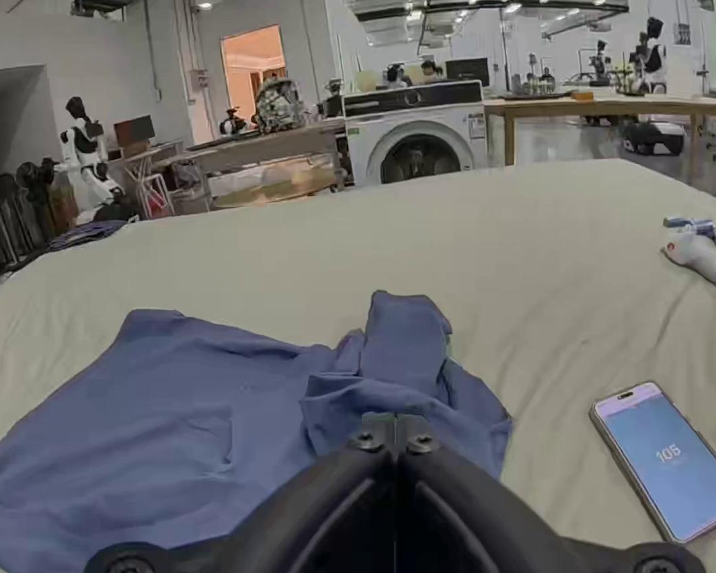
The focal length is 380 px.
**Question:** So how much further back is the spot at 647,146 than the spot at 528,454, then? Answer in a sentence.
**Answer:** The distance from the camera to the spot at 647,146 minus the distance to the spot at 528,454 comes out to 282.6 cm.

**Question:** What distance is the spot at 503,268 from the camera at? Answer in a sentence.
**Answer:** The spot at 503,268 sits 52.9 cm from the camera.

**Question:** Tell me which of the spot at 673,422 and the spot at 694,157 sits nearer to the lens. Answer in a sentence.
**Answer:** Comparing how far the spot at 673,422 and the spot at 694,157 are from the camera, the nearer is the spot at 673,422.

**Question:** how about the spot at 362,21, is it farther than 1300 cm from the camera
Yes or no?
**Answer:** No.

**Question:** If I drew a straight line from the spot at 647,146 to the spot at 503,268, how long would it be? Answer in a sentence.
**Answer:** The spot at 647,146 and the spot at 503,268 are 410.4 cm apart.

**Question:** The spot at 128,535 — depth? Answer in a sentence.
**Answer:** The photo places the spot at 128,535 at a depth of 24.1 cm.

